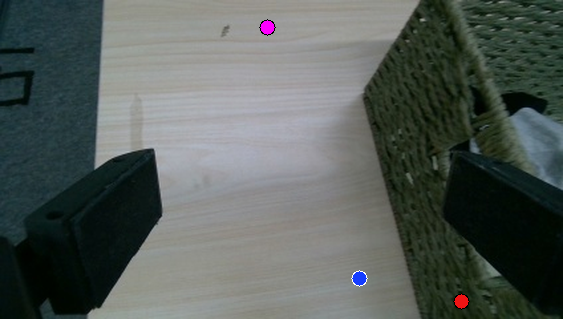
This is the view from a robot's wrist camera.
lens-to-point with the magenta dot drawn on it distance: 28.8 centimetres
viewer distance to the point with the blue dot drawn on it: 22.1 centimetres
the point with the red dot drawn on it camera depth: 17.5 centimetres
